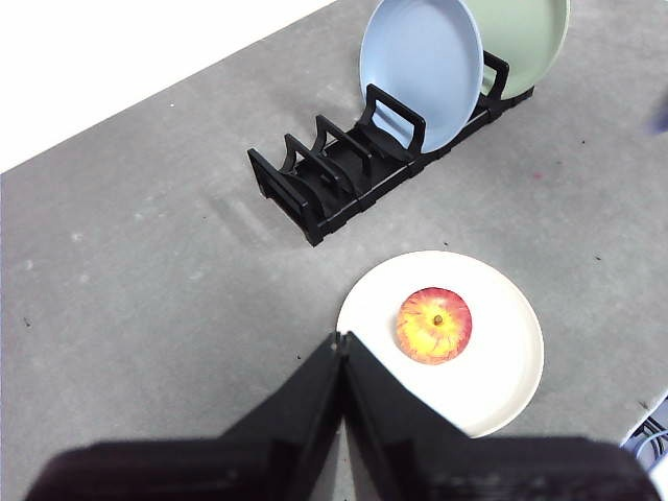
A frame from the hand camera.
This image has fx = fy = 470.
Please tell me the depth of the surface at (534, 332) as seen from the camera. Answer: 47.2 cm
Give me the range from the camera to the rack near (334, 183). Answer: 55.0 cm
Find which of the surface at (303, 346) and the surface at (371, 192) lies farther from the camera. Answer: the surface at (371, 192)
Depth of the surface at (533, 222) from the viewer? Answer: 56.8 cm
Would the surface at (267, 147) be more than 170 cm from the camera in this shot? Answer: no
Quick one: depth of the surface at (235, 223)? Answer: 61.4 cm
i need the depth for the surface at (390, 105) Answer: 60.0 cm
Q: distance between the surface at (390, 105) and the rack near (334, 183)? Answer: 13.6 cm
